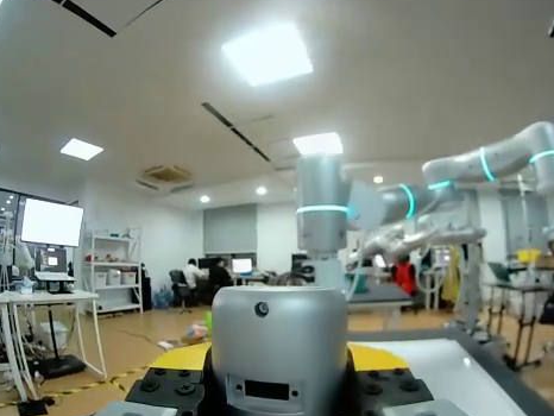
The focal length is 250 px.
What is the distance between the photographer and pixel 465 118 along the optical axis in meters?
2.35

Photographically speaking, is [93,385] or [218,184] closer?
[93,385]

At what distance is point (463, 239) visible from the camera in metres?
1.64

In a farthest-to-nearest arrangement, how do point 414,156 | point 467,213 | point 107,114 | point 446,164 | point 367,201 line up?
point 414,156
point 107,114
point 467,213
point 446,164
point 367,201

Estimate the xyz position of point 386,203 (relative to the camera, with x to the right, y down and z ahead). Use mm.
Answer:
(288, -16, 620)

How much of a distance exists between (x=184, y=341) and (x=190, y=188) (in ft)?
10.82

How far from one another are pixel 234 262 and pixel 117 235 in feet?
8.32

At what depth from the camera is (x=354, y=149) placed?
3.56 meters

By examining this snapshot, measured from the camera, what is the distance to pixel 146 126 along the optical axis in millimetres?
2733

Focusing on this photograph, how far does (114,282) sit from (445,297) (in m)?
5.89

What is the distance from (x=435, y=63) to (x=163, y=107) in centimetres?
277.0

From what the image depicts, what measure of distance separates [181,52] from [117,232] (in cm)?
386.6

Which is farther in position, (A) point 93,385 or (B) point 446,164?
(A) point 93,385

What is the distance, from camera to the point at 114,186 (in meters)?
4.37

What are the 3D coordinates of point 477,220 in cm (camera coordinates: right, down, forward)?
(396.2, 11.4, 384.6)

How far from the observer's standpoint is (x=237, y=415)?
0.200ft

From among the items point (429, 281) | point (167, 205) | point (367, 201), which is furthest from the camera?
point (167, 205)

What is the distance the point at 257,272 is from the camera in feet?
16.52

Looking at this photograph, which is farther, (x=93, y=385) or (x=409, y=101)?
(x=409, y=101)

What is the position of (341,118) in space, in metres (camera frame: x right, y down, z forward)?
(0.757, -1.086, 2.809)

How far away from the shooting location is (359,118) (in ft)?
9.11

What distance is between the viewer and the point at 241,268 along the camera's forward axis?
17.080ft

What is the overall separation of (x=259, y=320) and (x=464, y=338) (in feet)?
2.47
